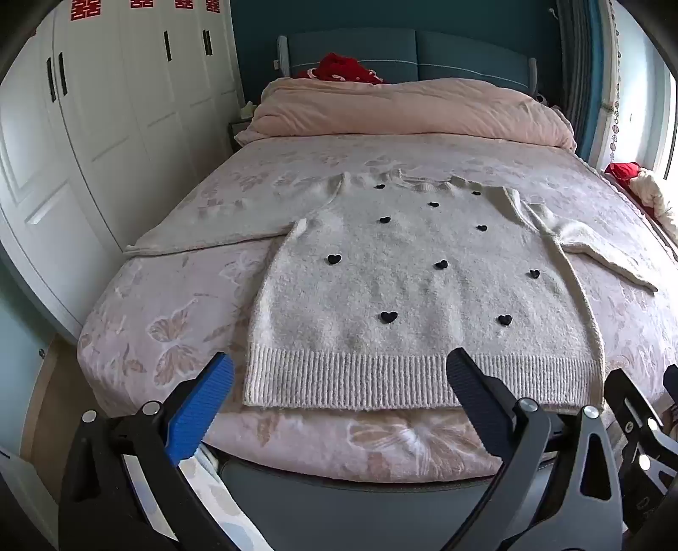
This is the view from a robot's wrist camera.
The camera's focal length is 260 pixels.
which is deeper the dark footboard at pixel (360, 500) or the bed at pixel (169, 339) The bed lies farther out.
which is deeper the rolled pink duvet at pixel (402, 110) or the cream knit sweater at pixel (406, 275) The rolled pink duvet lies farther out.
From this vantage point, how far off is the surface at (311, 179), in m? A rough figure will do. I'd say 0.62 metres.
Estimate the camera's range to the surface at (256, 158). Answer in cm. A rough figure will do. It's 79 centimetres away.
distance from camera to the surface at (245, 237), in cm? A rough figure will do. Depth: 45 centimetres.
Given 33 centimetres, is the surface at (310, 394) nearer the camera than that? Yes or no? yes
